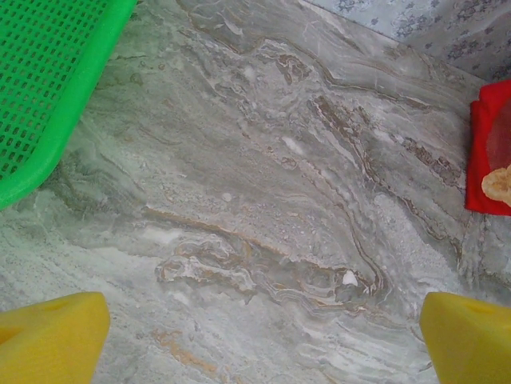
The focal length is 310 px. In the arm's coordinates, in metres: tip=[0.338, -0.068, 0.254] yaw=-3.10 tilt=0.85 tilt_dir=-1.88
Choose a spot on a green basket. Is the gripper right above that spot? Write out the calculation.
Green basket: at (57, 43)
Where the gripper would land: (175, 303)
Gap right in the picture ≈ -0.145 m
Gap up in the picture ≈ 0.259 m
Picture right, in the arm's axes = (cos(yaw), sin(yaw)) = (cos(-3.10), sin(-3.10)) = (-0.999, -0.042)
Picture up, in the arm's axes = (-sin(yaw), cos(yaw)) = (0.042, -0.999)
Move = gap right · picture right + gap up · picture up = -0.145 · (-0.999, -0.042) + 0.259 · (0.042, -0.999) = (0.156, -0.253) m
New position = tip + move = (0.338, -0.068) + (0.156, -0.253) = (0.494, -0.321) m
Length of the move = √(0.156² + (-0.253)²) = 0.297 m
Lined up (within 0.02 m)? 0.297 ≥ 0.02, so no
